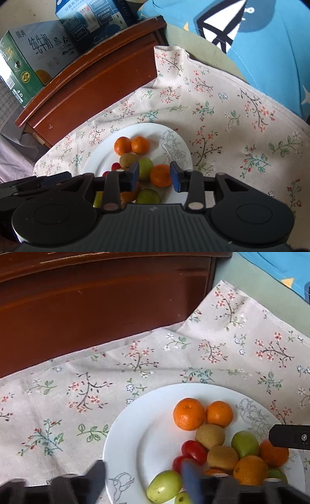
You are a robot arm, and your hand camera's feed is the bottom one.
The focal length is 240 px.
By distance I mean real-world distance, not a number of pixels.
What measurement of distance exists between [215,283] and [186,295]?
6.9 centimetres

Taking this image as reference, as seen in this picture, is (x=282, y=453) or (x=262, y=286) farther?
(x=262, y=286)

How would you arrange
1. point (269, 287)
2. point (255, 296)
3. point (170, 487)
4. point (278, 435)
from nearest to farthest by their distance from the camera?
point (278, 435)
point (170, 487)
point (269, 287)
point (255, 296)

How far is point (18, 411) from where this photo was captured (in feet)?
0.799

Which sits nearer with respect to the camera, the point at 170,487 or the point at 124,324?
the point at 170,487

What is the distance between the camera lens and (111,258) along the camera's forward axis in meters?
0.247

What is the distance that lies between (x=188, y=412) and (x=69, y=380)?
144 mm

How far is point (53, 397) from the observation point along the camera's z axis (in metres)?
0.261

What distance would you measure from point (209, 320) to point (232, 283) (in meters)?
0.075

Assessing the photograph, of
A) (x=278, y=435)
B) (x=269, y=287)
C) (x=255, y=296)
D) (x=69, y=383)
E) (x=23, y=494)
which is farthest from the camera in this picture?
(x=255, y=296)

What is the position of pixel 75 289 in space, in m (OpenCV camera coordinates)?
(-0.091, -0.104, 0.260)

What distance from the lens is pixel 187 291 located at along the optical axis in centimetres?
36.1

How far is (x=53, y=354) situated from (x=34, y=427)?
0.348 ft

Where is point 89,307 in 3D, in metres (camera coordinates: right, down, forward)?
(-0.080, -0.089, 0.287)

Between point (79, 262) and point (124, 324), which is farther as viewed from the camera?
point (124, 324)

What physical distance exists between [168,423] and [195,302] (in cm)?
22.6

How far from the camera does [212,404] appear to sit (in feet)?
0.812

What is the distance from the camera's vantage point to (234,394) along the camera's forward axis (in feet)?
0.923

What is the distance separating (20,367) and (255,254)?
0.359 meters

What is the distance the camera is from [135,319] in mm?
342

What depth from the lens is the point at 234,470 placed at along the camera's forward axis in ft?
0.615

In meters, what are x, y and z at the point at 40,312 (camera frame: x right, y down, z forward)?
(-0.129, -0.078, 0.251)

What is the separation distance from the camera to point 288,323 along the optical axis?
297 mm
